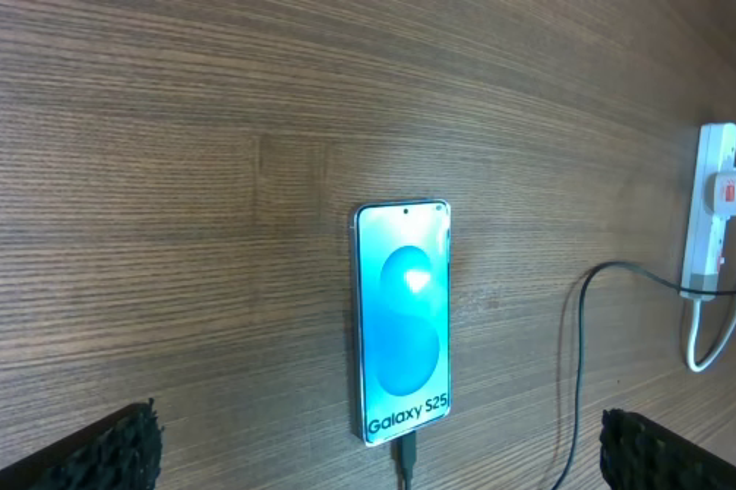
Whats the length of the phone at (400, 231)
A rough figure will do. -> 144 mm
